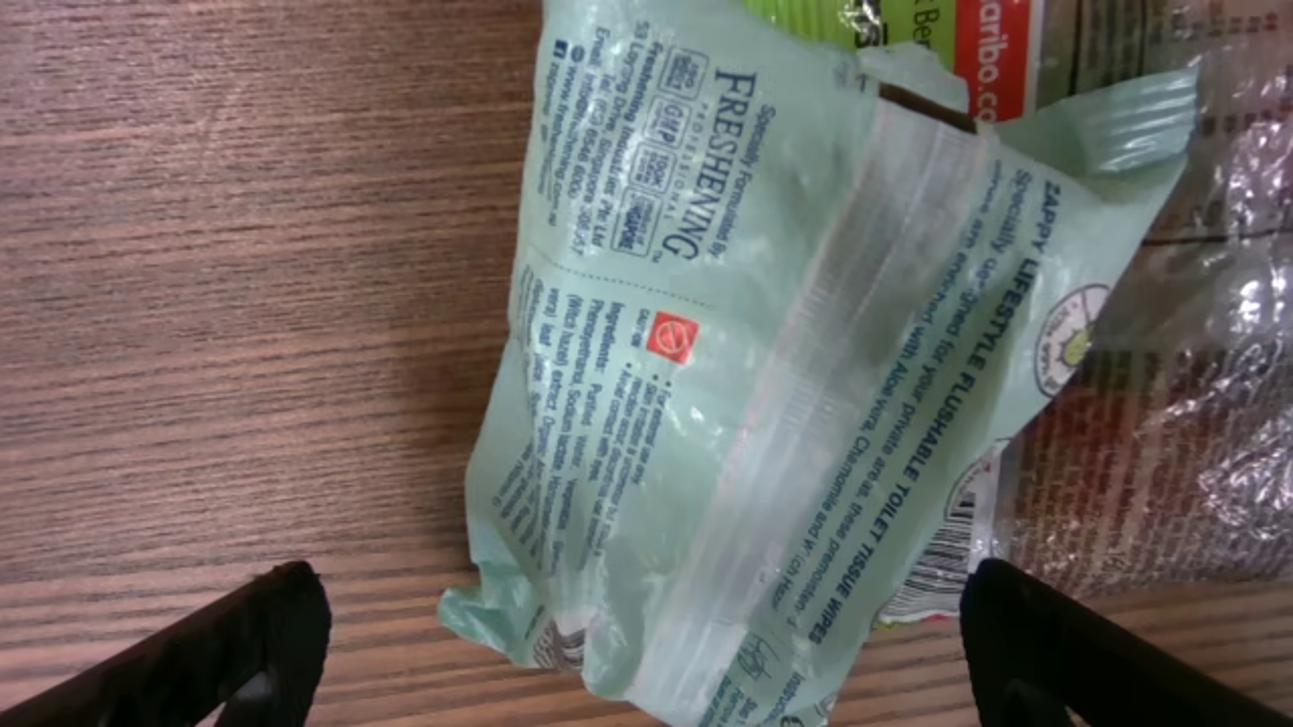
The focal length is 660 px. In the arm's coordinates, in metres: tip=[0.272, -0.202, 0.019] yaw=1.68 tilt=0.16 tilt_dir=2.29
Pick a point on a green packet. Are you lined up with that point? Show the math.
Green packet: at (815, 253)
Going straight down, the gripper lands at: (640, 597)
Error right in the picture ≈ 0.017 m
Error up in the picture ≈ 0.052 m
Picture right, in the arm's axes = (cos(yaw), sin(yaw)) = (cos(1.68), sin(1.68)) = (-0.109, 0.994)
Picture up, in the arm's axes = (-sin(yaw), cos(yaw)) = (-0.994, -0.109)
Move = error right × picture right + error up × picture up = 0.017 × (-0.109, 0.994) + 0.052 × (-0.994, -0.109) = (-0.054, 0.011) m
Goal = tip + move = (0.272, -0.202) + (-0.054, 0.011) = (0.218, -0.191) m
Distance to move = √((-0.054)² + 0.011²) = 0.055 m
Lined up (within 0.02 m)? 0.055 ≥ 0.02, so no
